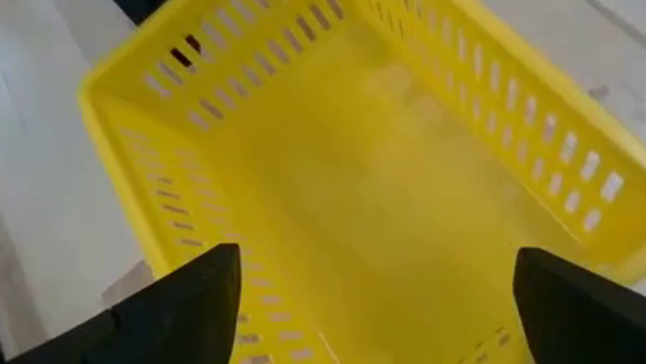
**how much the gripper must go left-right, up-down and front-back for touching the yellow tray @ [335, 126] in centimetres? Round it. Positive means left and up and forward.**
[+1, +0, +11]

